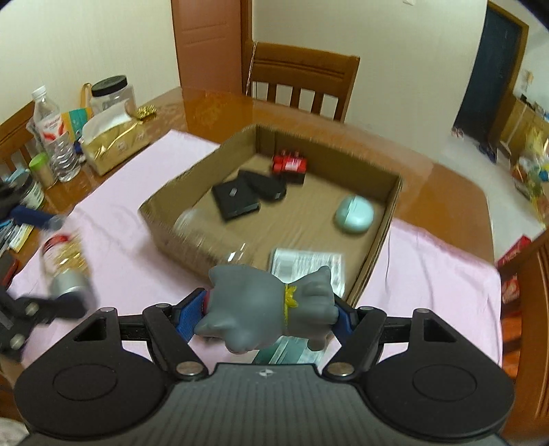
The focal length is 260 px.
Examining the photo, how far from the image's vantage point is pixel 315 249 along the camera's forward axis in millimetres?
313

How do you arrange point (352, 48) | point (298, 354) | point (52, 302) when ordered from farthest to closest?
point (352, 48) → point (298, 354) → point (52, 302)

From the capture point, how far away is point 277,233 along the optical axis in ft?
1.078

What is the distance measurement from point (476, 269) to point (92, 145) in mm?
728

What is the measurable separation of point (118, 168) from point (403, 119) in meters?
1.982

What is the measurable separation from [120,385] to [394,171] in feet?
1.712

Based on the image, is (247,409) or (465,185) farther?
(465,185)

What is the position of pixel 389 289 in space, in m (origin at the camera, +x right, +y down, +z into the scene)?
(0.155, 0.069, 0.294)

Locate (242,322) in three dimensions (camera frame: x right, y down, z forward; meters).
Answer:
(-0.012, 0.042, 0.119)

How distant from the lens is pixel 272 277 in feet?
0.447

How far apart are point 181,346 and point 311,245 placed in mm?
260

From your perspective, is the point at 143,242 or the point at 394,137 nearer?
the point at 143,242

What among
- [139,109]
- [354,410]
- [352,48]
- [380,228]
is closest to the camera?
[354,410]

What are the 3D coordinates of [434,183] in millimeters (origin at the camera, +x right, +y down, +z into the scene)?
(346, -107, 437)

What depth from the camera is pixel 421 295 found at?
0.937 ft

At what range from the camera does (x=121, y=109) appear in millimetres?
437

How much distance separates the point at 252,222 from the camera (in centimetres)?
33.9

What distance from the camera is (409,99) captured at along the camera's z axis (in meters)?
1.504

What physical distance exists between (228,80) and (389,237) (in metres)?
2.062

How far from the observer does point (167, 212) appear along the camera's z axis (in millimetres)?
311

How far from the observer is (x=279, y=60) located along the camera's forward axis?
0.708 metres

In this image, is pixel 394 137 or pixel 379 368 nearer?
pixel 379 368

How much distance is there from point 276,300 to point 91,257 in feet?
1.060
